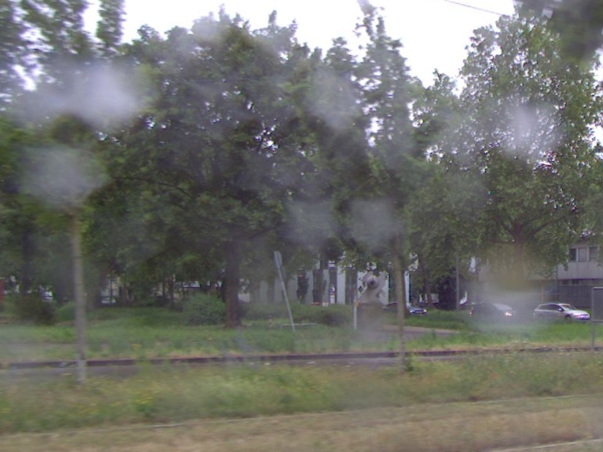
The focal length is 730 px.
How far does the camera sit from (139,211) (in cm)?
2757

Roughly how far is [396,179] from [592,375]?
15.7 feet

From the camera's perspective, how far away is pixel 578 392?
33.7 feet

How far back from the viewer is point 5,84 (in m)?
10.9

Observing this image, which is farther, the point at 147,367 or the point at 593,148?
the point at 593,148

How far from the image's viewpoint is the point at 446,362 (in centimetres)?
1176

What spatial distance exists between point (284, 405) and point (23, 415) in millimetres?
3081

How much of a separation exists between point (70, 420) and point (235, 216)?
18503mm

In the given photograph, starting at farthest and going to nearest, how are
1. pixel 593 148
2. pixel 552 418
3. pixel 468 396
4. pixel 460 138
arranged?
pixel 460 138 > pixel 593 148 > pixel 468 396 > pixel 552 418

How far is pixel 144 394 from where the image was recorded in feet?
32.3

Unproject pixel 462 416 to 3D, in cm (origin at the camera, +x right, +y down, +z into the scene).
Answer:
(182, 207, 801)

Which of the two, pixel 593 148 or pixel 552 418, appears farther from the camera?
pixel 593 148

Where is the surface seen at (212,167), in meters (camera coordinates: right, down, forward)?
(-3.46, -2.24, 31.19)

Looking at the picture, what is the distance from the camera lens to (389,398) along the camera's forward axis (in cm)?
993

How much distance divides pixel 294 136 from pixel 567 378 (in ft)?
56.6

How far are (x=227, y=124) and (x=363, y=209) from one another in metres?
15.3

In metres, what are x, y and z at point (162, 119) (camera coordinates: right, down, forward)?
(-4.75, -3.54, 27.51)

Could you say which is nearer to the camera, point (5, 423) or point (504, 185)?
point (5, 423)

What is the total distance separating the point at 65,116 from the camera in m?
11.3

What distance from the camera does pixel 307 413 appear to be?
8.77 m

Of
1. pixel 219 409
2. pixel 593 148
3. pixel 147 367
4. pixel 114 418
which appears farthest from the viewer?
pixel 593 148

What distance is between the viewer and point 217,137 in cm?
2723

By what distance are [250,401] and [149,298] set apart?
198ft
